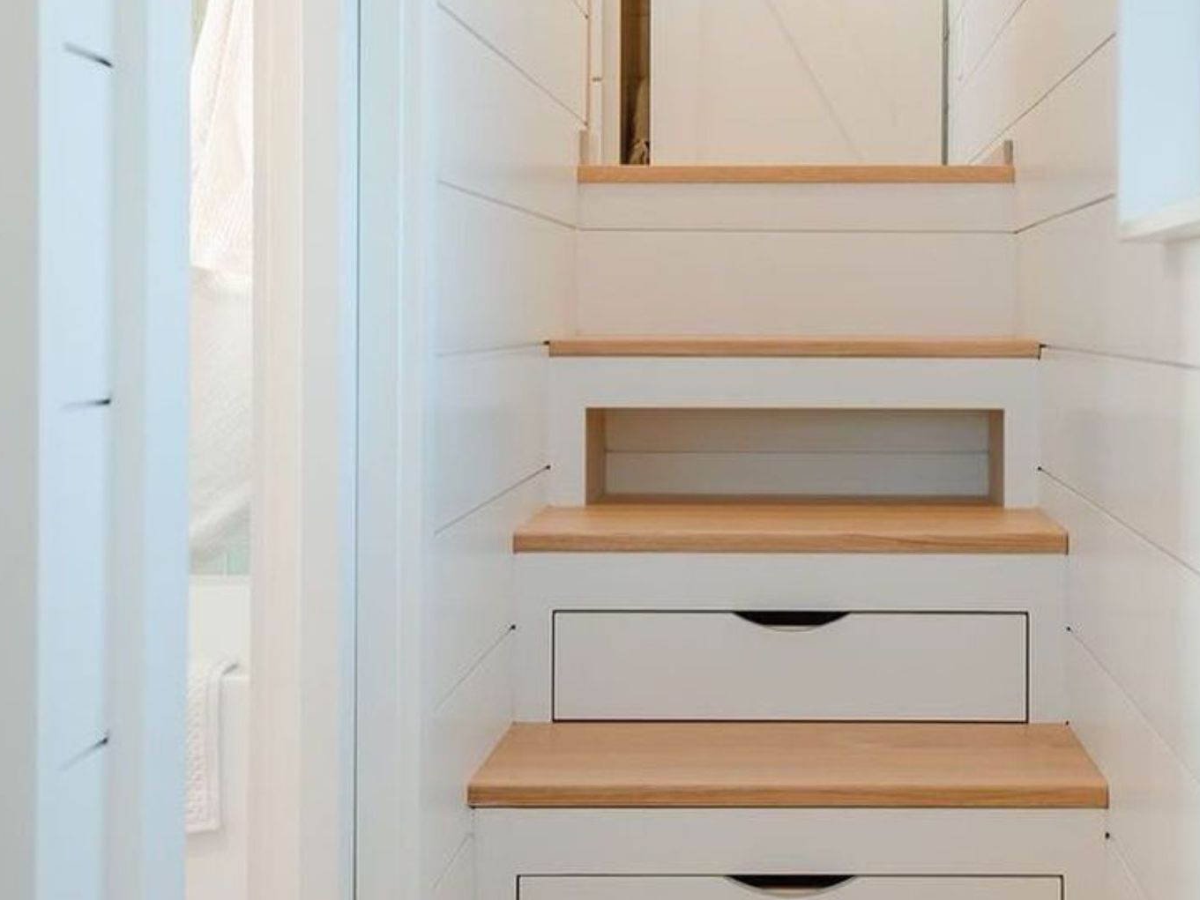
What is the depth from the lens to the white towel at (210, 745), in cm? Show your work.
Edge pixels: (216, 658), (195, 833)
Actual size across the view ≈ 16.0 cm
Apparent size = √((216 − 195)² + (833 − 658)²) = 176 px
Focal length ≈ 2020 px
Depth = focal length × actual size / apparent size = 2020 × 16.0 / 176 = 183.6 cm
